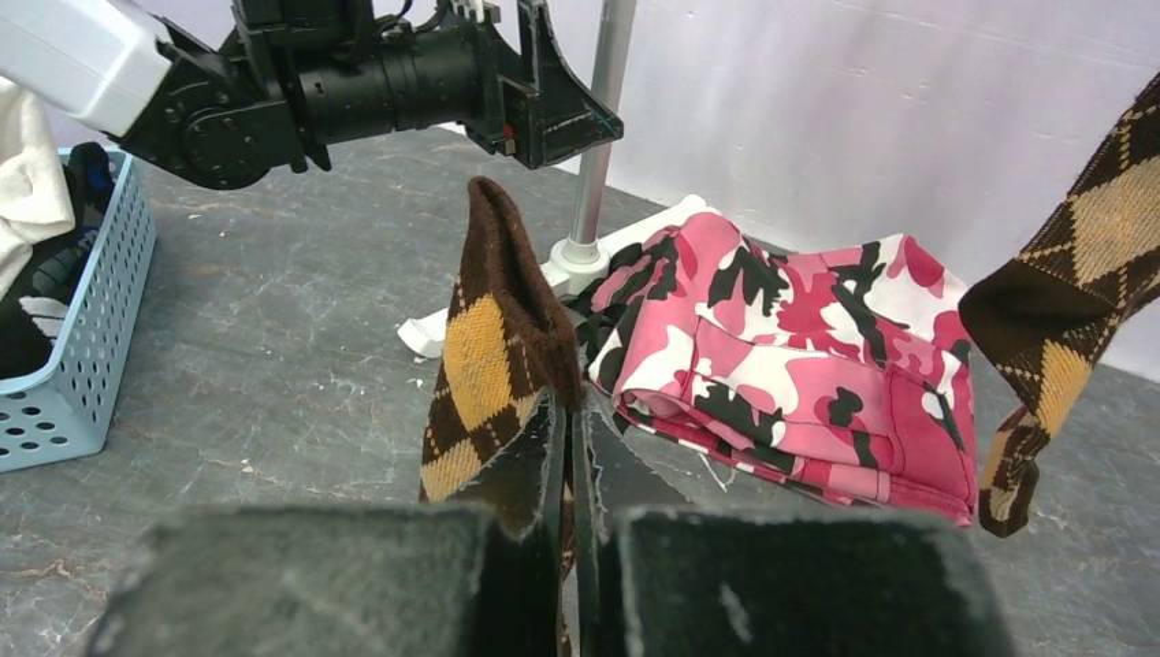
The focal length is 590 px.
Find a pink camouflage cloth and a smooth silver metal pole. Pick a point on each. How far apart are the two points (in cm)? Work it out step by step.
Pink camouflage cloth: at (783, 359), depth: about 46.8 cm
Smooth silver metal pole: at (614, 75), depth: about 43.2 cm
Gap across the image: about 24.9 cm
Depth gap = 46.8 - 43.2 = 3.6 cm
Straight-line distance = sqrt(gap across the image^2 + depth gap^2) = sqrt(24.9^2 + 3.6^2) = 25.2 cm
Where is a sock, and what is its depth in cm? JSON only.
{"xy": [1045, 311], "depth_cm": 23.6}
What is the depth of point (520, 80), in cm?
35.6
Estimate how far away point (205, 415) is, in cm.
41.8
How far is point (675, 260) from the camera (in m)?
0.516
